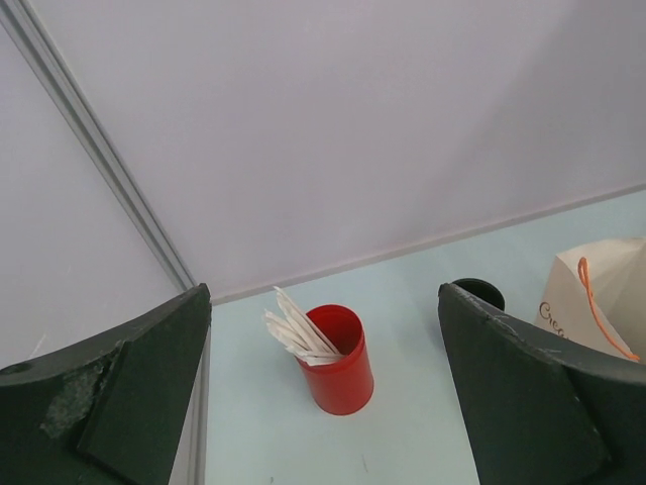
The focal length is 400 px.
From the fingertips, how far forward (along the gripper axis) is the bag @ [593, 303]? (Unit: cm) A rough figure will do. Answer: 12cm along the approach axis.
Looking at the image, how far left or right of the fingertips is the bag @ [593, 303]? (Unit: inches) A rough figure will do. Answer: 11in to the right to line up with the bag @ [593, 303].
